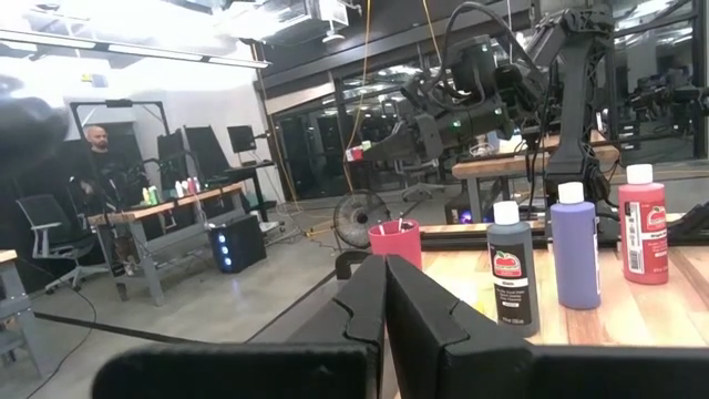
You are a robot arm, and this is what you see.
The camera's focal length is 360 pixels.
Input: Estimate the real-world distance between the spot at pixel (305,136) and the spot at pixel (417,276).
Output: 5.42 m
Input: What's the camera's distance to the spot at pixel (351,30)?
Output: 4.84 m
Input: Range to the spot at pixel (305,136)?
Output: 5.36 m
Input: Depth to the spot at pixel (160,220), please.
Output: 3.40 m
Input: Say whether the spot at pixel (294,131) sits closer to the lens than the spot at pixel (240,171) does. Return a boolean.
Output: False
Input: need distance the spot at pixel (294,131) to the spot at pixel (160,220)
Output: 2.53 m
